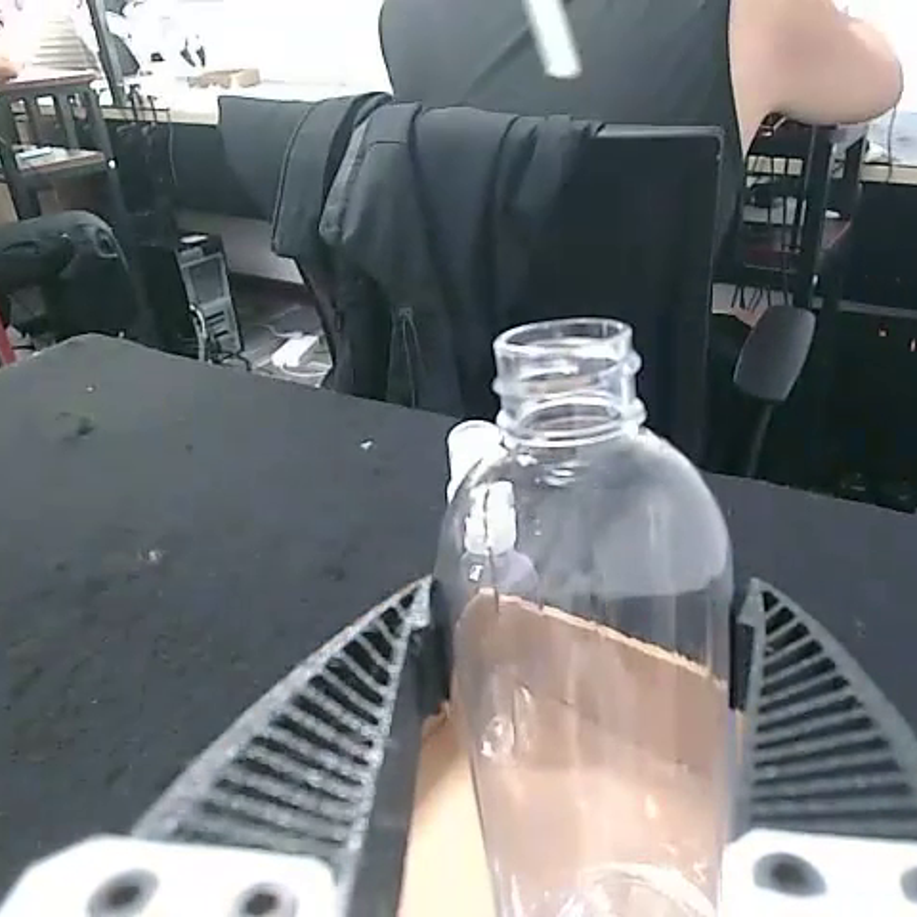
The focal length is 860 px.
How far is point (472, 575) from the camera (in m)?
0.121
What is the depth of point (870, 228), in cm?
165.8
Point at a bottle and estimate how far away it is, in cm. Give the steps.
Pixel: (591, 654)
Edge pixels: (450, 620), (729, 617)
Apparent span = sqrt((729 - 450)**2 + (620 - 617)**2) = 279 px
Real span ~ 4.0 cm
Depth = focal length * real span / apparent span = 860 * 4.0 / 279 = 12.3 cm
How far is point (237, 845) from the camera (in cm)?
8.1
